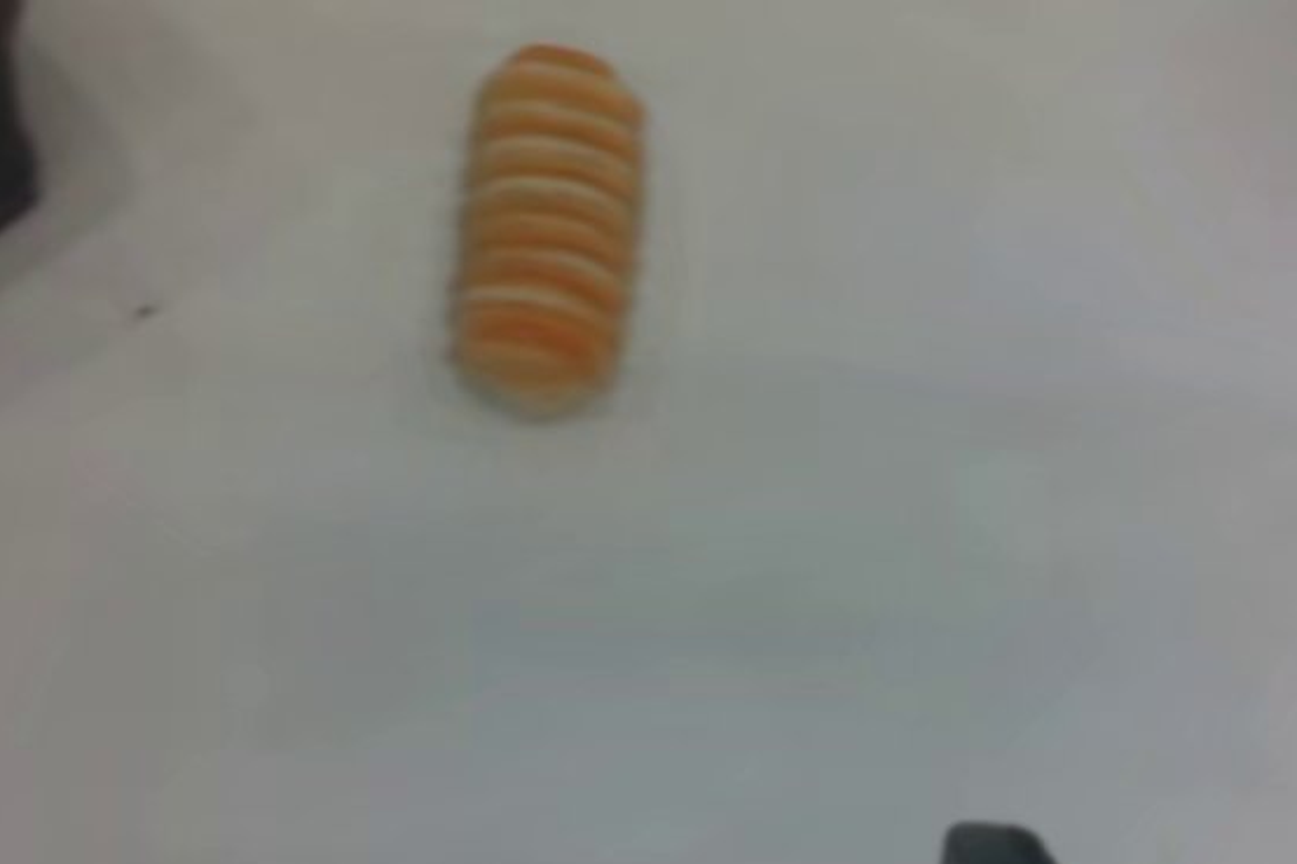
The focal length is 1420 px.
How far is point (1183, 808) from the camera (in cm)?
43.1
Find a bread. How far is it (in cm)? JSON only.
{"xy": [546, 228], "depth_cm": 48.1}
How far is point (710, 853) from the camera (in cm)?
42.6
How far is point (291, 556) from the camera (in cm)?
47.3
